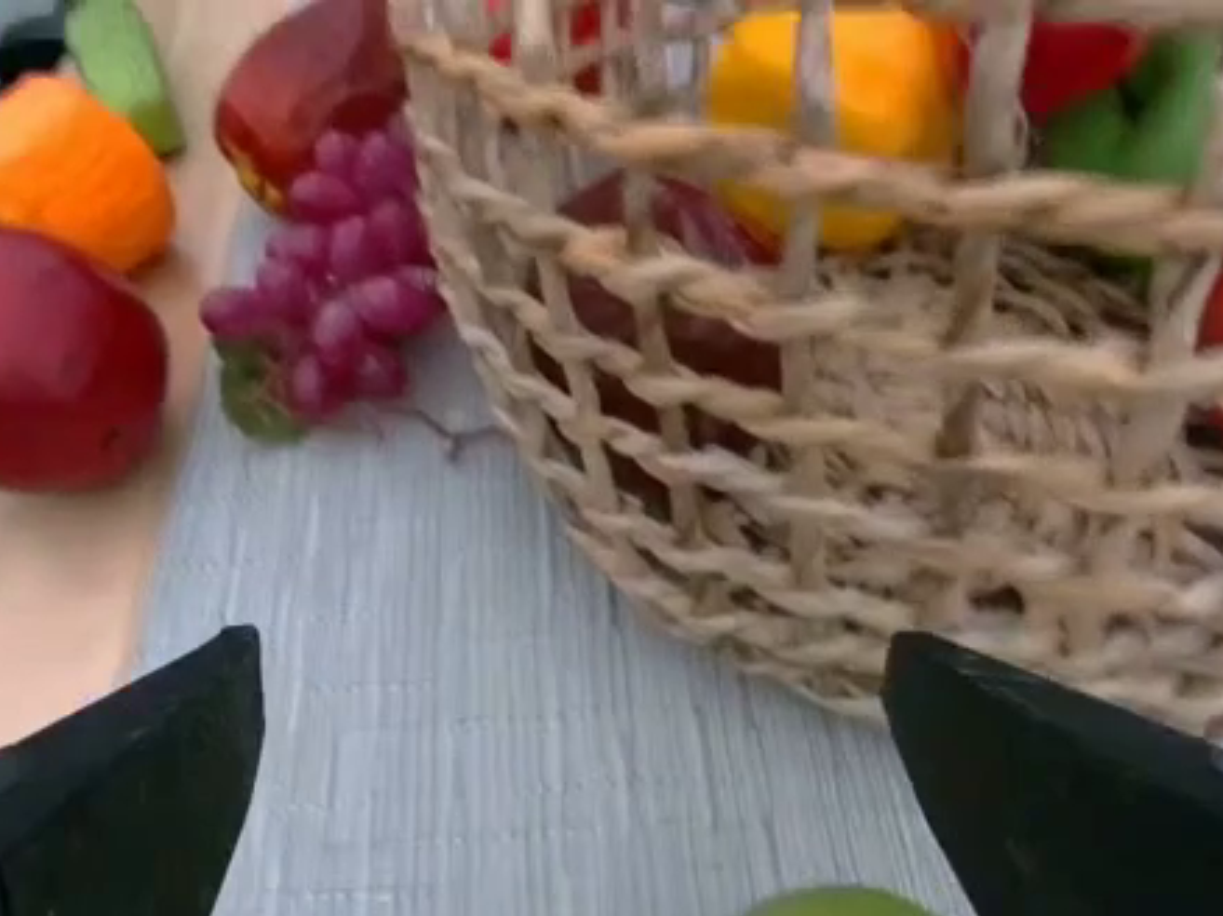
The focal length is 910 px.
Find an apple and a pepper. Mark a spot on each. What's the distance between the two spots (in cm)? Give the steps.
Apple: pixel (23, 350), depth ≈ 25.4 cm
Pepper: pixel (892, 46), depth ≈ 26.8 cm
Offset across the image ≈ 26.7 cm
Depth offset = 26.8 - 25.4 = 1.4 cm
Straight-line distance = √(offset across the image² + depth offset²) = √(26.7² + 1.4²) = 26.7 cm
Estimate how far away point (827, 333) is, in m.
0.144
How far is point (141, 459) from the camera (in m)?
0.306
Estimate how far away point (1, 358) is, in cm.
25.2
